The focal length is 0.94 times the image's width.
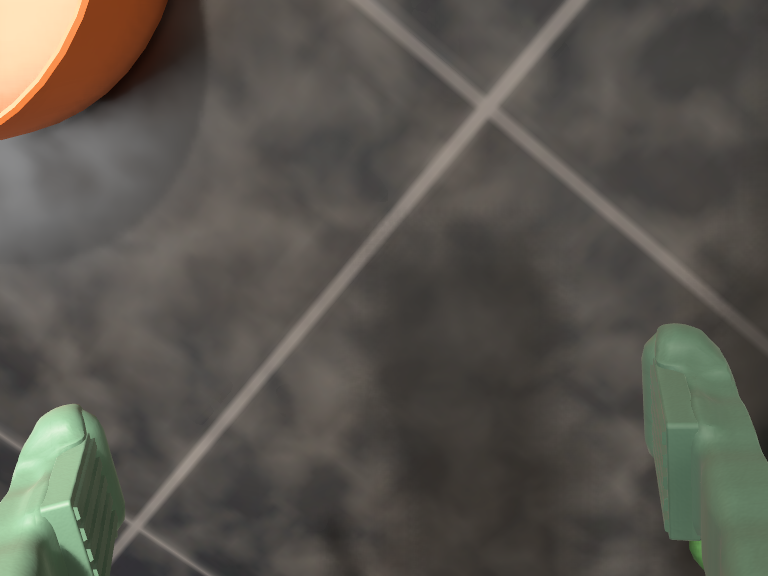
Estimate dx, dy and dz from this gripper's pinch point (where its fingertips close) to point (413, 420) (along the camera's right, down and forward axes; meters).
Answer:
(0.020, 0.049, 0.273)

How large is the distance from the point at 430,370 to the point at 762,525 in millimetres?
330

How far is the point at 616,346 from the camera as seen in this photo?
0.418 m

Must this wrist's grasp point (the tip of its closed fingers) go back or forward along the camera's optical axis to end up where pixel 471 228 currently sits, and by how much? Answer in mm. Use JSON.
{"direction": "forward", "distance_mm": 228}

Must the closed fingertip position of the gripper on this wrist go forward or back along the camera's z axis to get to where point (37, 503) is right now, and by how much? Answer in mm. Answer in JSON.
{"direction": "back", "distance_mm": 38}

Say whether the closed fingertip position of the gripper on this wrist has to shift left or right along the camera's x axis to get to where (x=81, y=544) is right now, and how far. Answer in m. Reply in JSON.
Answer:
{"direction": "left", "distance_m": 0.056}

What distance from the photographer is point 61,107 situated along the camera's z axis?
358 millimetres

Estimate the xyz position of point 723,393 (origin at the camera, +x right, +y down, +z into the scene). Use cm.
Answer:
(6.7, 2.1, 14.3)

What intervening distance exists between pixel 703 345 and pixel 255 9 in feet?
0.983

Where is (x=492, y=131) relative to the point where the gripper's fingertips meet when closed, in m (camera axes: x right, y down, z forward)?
(0.059, -0.115, 0.209)

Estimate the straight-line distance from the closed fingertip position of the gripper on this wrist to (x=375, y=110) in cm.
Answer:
24.6

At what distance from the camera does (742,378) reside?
417mm

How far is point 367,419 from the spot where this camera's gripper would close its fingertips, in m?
0.280

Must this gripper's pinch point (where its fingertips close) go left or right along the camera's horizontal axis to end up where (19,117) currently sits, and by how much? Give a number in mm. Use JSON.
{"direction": "left", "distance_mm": 162}

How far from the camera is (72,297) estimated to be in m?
0.439

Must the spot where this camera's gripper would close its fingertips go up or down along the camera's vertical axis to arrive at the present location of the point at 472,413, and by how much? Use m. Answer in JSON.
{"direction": "down", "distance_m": 0.044}

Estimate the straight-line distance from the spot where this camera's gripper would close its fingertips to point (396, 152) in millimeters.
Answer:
242

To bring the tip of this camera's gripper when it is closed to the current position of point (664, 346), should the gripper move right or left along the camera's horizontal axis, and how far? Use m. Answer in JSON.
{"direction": "right", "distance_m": 0.062}

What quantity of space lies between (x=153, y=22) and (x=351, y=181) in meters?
0.130

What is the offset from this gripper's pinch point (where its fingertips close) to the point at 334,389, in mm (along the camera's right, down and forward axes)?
(-28, 30, 270)
